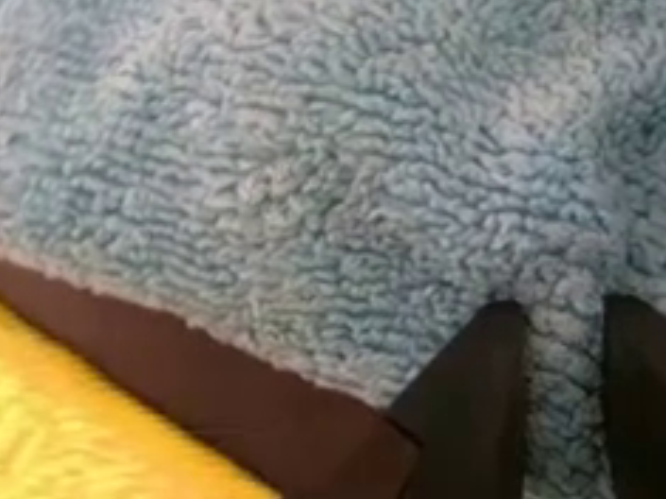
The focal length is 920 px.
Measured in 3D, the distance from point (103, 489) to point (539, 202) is 6.9cm.
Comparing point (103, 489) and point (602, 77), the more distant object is point (103, 489).
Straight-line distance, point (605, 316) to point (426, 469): 4.3cm.
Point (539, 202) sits 10.3cm from the camera.
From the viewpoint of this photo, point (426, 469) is 6.6cm away.
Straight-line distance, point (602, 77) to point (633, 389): 3.6cm.
